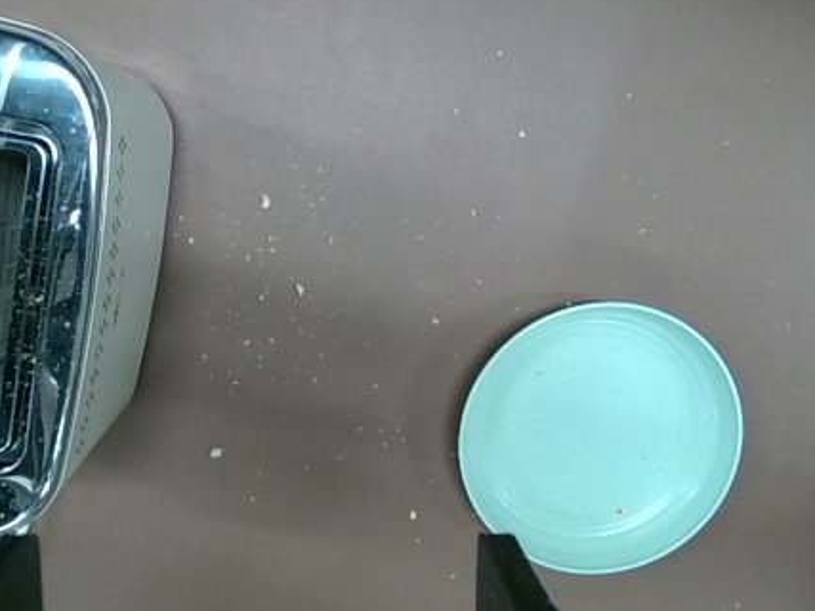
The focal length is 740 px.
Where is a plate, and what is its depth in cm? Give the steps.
Location: (600, 434)
Endpoints: (459, 437), (741, 437)
Size in pixels = 741 − 459 = 282 px
Real size ≈ 20.0 cm
Distance = focal length × real size / size in pixels = 740 × 20.0 / 282 = 52.5 cm
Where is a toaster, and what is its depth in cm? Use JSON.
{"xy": [31, 147], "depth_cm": 32.8}
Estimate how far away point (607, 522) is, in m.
0.538
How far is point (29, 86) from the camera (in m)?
0.323
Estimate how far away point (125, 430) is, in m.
0.537
